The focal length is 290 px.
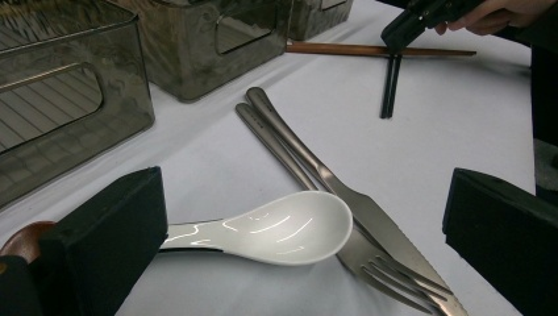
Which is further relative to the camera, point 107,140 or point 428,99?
point 428,99

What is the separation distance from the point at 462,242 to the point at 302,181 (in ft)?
0.386

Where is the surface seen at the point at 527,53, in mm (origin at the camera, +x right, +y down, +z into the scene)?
(378, -160, 432)

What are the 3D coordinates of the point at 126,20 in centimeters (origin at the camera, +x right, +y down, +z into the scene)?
(-8.6, -7.7, 15.9)

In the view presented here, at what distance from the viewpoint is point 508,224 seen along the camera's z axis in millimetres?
66

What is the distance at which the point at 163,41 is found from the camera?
0.209 m

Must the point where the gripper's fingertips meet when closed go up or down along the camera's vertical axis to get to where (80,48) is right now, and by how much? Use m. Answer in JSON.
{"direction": "up", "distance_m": 0.064}

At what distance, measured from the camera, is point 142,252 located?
0.238 feet

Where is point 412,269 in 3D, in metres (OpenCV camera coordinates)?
(0.073, 0.060, 0.154)

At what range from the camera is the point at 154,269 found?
0.141 meters

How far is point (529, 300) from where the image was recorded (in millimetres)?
64

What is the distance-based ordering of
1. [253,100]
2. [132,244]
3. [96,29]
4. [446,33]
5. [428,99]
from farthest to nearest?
[446,33]
[428,99]
[253,100]
[96,29]
[132,244]

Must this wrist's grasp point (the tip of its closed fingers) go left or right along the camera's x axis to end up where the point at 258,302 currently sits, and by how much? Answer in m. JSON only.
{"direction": "left", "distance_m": 0.019}

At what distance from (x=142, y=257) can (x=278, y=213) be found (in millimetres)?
95

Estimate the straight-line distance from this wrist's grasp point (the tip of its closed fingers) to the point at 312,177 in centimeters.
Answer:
8.7

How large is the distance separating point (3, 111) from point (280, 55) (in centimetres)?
24.5

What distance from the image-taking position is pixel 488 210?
7.0 cm

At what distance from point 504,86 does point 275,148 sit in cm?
31.9

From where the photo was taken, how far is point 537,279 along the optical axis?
0.203 ft

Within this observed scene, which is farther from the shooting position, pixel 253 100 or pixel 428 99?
pixel 428 99

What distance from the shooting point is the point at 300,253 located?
0.477 ft

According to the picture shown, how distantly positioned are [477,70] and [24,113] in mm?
475

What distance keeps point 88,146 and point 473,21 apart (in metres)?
0.378

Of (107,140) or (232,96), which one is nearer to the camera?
(107,140)

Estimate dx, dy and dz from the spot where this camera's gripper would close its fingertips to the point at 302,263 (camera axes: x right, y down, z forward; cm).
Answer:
(0.2, 4.5, 2.7)

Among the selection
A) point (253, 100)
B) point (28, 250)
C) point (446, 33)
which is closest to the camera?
point (28, 250)

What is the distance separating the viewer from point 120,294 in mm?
64
